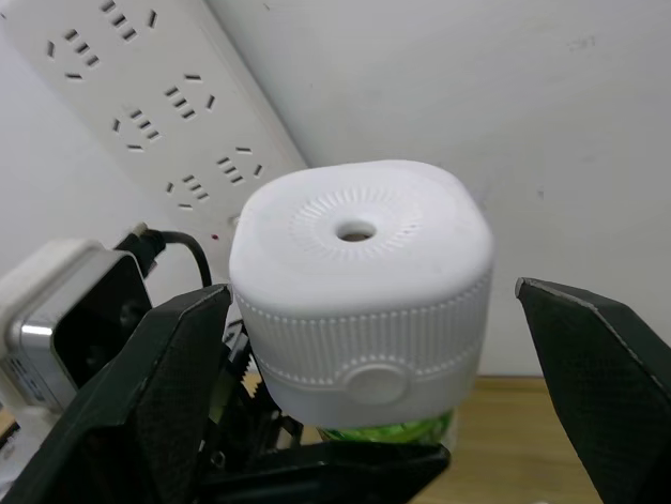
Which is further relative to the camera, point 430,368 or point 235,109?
point 235,109

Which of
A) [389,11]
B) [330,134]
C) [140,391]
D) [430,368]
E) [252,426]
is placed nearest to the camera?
[140,391]

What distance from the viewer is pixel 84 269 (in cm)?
12.0

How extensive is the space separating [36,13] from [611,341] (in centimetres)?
23.1

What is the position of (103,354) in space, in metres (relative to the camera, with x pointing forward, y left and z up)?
(0.115, 0.064, -0.028)

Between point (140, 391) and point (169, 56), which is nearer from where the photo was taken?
point (140, 391)

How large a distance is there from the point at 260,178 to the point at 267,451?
12.6cm

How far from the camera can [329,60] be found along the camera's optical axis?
19.9cm

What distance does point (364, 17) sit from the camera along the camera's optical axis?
181 millimetres

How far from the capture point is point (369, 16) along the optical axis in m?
0.18

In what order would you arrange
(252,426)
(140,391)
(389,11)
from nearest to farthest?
(140,391) < (252,426) < (389,11)

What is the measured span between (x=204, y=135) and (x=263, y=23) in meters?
0.06

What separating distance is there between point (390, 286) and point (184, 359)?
39mm

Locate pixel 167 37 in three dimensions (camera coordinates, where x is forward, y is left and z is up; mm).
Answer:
(176, 71, 91)

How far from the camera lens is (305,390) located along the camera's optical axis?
0.296ft

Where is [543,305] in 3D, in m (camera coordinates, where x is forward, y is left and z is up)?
(0.091, -0.045, -0.012)

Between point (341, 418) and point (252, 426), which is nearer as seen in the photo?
point (341, 418)

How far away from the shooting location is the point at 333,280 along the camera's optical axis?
79 mm

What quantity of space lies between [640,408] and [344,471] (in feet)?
0.22

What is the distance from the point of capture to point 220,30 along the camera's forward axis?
18.0 centimetres

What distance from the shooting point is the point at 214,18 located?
177 mm

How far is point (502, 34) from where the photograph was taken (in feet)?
0.56

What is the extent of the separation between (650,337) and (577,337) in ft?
0.04
